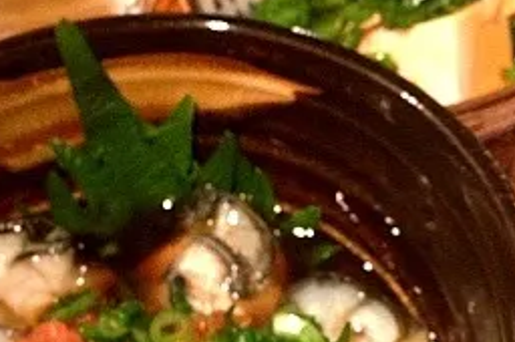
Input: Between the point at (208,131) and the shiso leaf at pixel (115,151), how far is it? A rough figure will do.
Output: I'd say 2 centimeters.
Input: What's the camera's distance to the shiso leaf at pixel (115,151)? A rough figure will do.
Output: 38 centimeters or so.
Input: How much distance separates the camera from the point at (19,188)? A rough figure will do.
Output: Around 39 centimeters.
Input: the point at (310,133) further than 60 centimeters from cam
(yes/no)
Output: no
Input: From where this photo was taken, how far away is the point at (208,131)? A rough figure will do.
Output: 39 centimeters or so.
